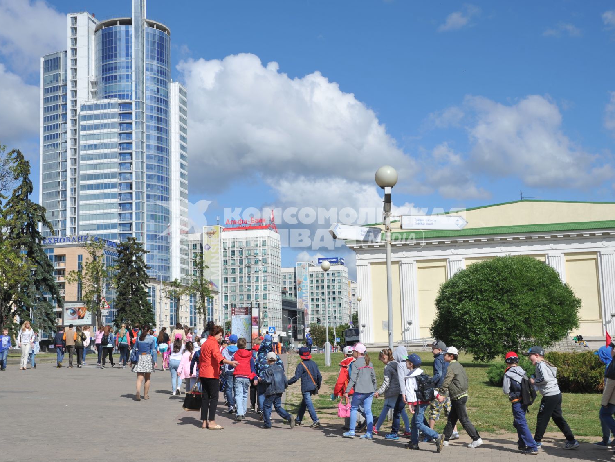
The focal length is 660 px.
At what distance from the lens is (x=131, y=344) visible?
30.9 m

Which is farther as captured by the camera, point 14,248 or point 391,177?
point 14,248

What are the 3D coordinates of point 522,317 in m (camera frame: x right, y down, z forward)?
(11.42, 4.56, 34.84)

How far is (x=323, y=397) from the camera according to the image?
62.3 ft

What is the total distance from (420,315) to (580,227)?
1584cm

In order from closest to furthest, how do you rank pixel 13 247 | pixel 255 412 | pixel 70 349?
pixel 255 412, pixel 70 349, pixel 13 247

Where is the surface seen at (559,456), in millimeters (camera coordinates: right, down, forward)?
(3815, 3413, 9954)

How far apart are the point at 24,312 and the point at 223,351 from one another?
34136 millimetres

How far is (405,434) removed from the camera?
12.3 meters

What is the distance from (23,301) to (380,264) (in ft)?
100

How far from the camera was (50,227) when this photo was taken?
48.5m

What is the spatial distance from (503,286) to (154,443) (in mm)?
28656

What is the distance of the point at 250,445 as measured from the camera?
10948 millimetres

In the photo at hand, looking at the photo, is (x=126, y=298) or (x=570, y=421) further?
(x=126, y=298)

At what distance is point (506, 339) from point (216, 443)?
86.8 ft

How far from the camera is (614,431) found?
10.3 m

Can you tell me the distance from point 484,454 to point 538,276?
29.4 meters

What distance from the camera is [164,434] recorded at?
38.8 feet

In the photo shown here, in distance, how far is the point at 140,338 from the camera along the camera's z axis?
17.3 m

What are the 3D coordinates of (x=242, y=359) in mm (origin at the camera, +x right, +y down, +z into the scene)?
(-1371, 2696, 13836)

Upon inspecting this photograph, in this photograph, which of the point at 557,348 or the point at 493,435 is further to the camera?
the point at 557,348

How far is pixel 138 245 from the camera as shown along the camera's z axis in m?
73.0

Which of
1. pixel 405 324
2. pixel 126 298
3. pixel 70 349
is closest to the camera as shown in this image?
pixel 70 349
